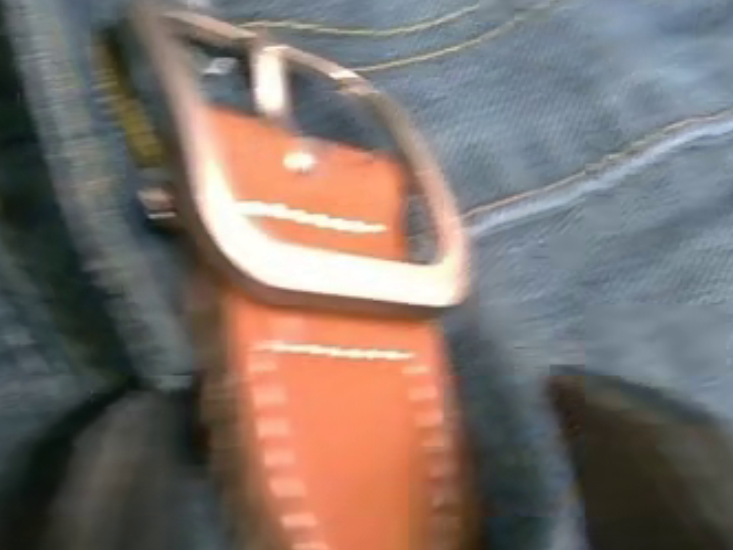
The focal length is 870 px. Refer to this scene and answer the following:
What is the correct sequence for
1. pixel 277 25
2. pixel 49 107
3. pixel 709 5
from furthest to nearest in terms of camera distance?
pixel 709 5 > pixel 277 25 > pixel 49 107

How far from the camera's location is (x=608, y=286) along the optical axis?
5.05 inches

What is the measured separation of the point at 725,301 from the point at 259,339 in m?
0.078

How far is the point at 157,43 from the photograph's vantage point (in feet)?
0.340

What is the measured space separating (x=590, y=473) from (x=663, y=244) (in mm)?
54

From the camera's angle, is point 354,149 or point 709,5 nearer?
point 354,149

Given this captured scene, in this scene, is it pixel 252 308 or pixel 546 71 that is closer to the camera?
pixel 252 308

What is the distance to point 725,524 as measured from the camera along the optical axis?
0.067m

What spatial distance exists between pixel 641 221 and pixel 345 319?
0.060 meters

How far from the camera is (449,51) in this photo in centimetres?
14.1

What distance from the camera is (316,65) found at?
0.383 feet

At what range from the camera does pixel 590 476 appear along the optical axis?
9.1 centimetres

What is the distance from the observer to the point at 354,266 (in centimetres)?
9.6

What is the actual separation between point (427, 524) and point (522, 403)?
0.082 ft

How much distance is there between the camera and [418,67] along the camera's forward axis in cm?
13.7

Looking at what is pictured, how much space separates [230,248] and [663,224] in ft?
0.250

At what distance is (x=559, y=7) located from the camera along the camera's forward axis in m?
0.153

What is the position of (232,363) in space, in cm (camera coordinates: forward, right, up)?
(8.7, -1.3, -0.9)

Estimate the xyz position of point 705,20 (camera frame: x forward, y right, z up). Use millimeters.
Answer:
(163, 61, 45)

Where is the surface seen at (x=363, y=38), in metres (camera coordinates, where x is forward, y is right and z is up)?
(0.136, -0.001, 0.036)

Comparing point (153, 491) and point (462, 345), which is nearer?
point (153, 491)

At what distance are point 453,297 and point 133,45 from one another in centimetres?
4.9

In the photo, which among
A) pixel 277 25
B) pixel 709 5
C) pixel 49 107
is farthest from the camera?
pixel 709 5
